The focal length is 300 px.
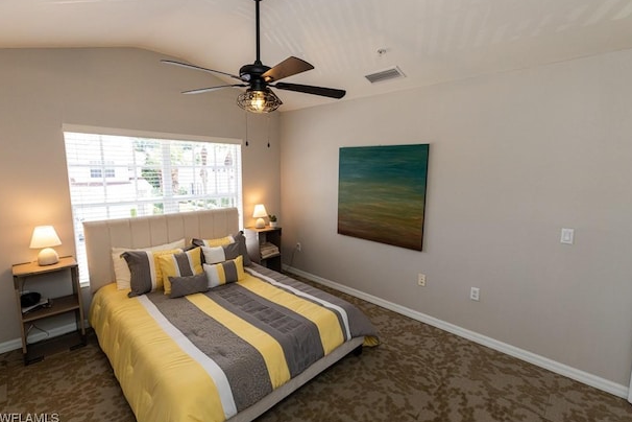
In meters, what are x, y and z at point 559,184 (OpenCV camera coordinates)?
(1.96, -0.21, 2.38)

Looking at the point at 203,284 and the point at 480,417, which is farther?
the point at 203,284

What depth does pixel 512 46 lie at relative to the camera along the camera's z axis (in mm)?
2257

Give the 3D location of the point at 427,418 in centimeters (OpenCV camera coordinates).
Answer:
(76, 142, 206)

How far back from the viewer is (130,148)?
3343 mm

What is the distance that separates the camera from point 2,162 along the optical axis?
262 centimetres

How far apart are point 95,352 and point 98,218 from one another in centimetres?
132

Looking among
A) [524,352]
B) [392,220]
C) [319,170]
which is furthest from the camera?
[319,170]

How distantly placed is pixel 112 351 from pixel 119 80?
2573 millimetres

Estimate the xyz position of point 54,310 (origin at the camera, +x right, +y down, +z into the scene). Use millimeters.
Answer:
(-2294, 874, 2690)

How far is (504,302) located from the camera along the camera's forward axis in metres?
2.76

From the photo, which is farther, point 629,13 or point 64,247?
point 64,247

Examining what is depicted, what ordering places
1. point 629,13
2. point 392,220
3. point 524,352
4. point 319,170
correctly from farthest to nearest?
1. point 319,170
2. point 392,220
3. point 524,352
4. point 629,13

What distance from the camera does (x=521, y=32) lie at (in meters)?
2.10

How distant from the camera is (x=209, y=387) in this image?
1702 mm

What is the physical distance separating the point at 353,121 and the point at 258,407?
3077mm

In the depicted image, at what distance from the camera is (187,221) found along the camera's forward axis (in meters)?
3.58

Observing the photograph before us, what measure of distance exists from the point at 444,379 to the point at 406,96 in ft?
8.88

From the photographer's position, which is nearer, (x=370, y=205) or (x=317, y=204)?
(x=370, y=205)

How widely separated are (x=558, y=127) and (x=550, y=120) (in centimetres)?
9

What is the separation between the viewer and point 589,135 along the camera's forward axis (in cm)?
223

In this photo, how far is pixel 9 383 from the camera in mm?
2363

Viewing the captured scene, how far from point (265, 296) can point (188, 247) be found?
1.22 m
